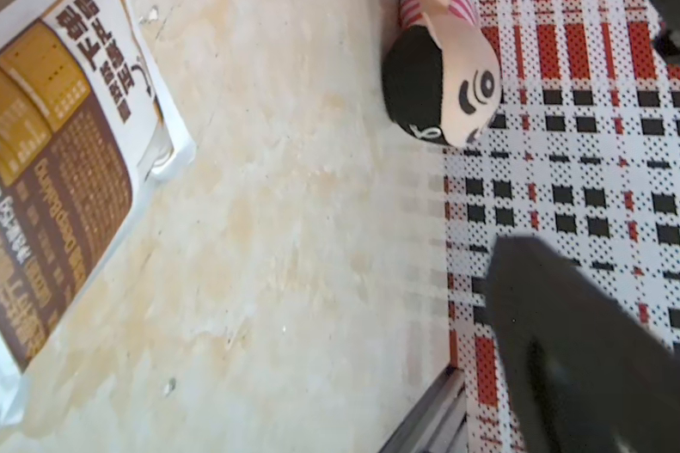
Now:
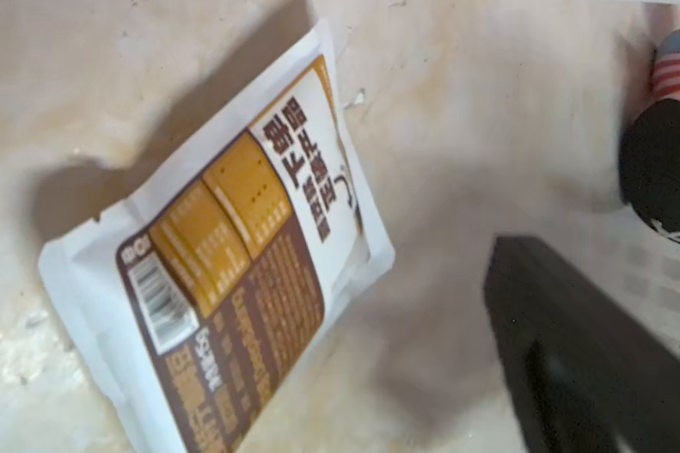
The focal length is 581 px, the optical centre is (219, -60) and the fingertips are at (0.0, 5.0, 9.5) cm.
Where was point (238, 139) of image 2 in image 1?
[30, 28]
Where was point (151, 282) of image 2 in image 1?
out of view
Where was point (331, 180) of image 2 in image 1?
[128, 67]
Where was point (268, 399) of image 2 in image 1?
[83, 278]
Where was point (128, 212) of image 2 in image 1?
out of view
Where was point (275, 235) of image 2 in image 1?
[75, 112]
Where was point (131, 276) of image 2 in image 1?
out of view
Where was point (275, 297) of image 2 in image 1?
[80, 171]
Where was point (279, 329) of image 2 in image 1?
[87, 203]
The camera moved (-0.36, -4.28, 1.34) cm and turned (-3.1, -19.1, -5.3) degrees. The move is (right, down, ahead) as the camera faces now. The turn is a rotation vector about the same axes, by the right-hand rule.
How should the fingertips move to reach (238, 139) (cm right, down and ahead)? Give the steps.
Same point in image 1: (30, 28)
Lens distortion: small
With the camera's turn undone = (30, 28) rotated by (3.1, 19.1, 5.3) degrees = (225, -16)
Shift in y = -16 - 139 = -155 px
Pixels from centre = -16 - (-60) = 44 px
Depth = (focal length * move down - pixels from centre * move ahead) / shift = (581 * (-4.28) - 44 * 1.34) / (-155) = (-2486.68 - 58.96) / (-155) = -2545.64 / (-155) = 16.4 cm
Right of the camera ≈ 0.6 cm
Down from the camera ≈ 5.3 cm
From the fingertips = (right, down, depth) - fingertips = (0.6, 5.3, 16.4) - (0.0, 5.0, 9.5) = (0.6, 0.3, 6.9) cm
Between the fingers? no
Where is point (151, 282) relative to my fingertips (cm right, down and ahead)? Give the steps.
Same point in image 1: out of view, so can't triangulate
Estimated depth ≈ 14.5 cm
Right of the camera ≈ -1.7 cm
Down from the camera ≈ 8.0 cm
From the fingertips = (right, down, depth) - fingertips = (-1.7, 8.0, 14.5) - (0.0, 5.0, 9.5) = (-1.7, 3.0, 5.0) cm
Between the fingers? no
